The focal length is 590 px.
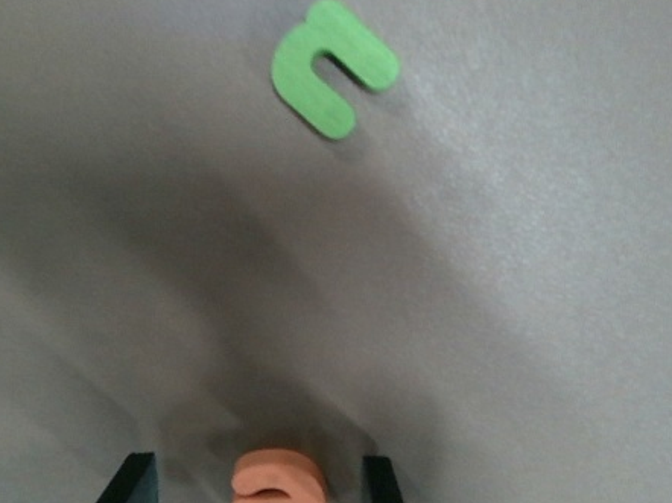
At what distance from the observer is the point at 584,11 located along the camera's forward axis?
0.449 feet

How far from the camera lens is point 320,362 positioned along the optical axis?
0.150 metres

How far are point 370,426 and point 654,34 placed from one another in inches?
4.51

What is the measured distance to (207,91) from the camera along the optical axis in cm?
13.9

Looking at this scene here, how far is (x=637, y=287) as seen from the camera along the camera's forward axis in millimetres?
147

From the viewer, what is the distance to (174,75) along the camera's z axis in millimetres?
138

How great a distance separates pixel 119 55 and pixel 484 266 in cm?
10.1

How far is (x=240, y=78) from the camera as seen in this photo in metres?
0.138

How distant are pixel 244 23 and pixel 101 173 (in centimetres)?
5.0

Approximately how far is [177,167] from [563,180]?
0.303 ft

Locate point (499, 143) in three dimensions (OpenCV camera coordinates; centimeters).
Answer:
(3.8, -2.5, 14.1)

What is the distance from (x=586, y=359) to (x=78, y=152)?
13.6 cm

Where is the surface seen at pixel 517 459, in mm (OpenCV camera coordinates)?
(47, 54, 154)

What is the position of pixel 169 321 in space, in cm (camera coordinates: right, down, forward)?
(-4.3, 1.8, 14.7)

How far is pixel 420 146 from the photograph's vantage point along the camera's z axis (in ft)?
0.464

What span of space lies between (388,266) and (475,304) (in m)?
0.024

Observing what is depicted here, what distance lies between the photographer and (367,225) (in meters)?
0.144

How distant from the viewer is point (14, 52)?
0.137 metres
